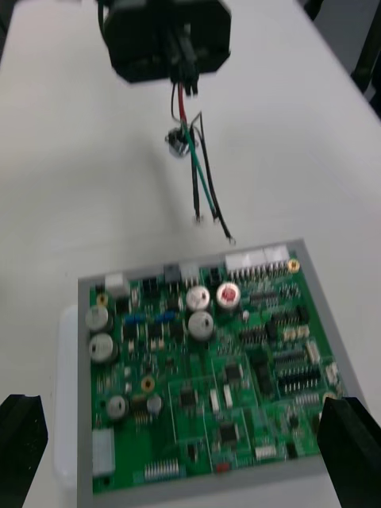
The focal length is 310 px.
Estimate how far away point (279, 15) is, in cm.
72.4
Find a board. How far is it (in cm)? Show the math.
Location: (266, 376)
Opposite edges: (91, 386), (330, 347)
Size in the image = sqrt((330 - 91)^2 + (386 - 347)^2) = 242 px
Real size ≈ 17.0 cm
Depth = focal length * real size / size in the image = 310 * 17.0 / 242 = 21.8 cm
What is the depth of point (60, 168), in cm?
53.0
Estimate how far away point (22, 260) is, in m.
0.441
